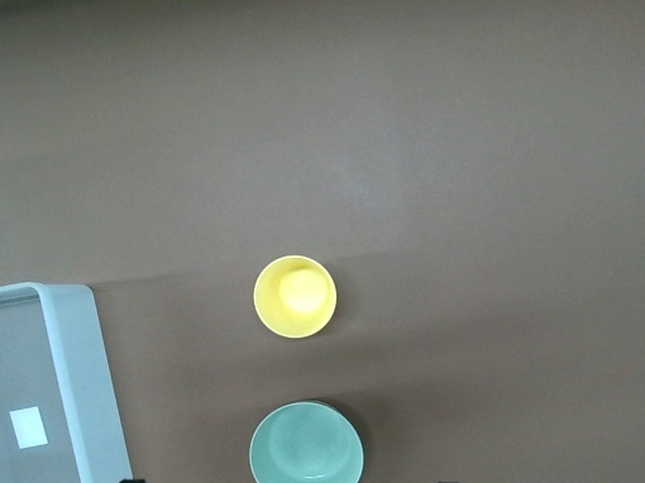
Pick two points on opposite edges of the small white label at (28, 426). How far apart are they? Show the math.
True size ≈ 4.6 cm
Endpoints: (23, 409), (34, 446)
Size in the image = √((34 − 23)² + (446 − 409)²) = 39 px
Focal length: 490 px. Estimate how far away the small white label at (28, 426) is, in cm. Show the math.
Depth = focal length × true size ÷ size in the image = 490 × 4.6 ÷ 39 = 57.8 cm
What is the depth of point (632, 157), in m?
0.503
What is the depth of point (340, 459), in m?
0.551
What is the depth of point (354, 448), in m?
0.530
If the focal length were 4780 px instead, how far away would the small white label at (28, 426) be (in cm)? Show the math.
Depth = focal length × true size ÷ size in the image = 4780 × 4.6 ÷ 39 = 563.8 cm
